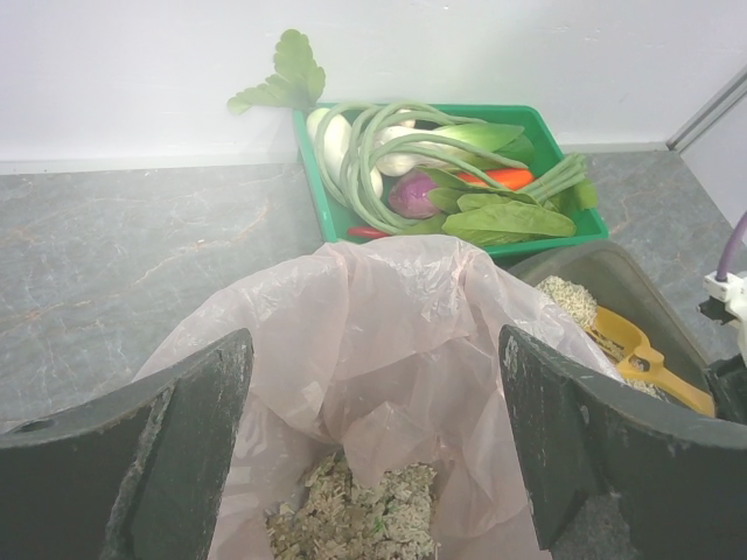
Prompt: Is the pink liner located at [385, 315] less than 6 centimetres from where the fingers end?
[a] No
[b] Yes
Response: a

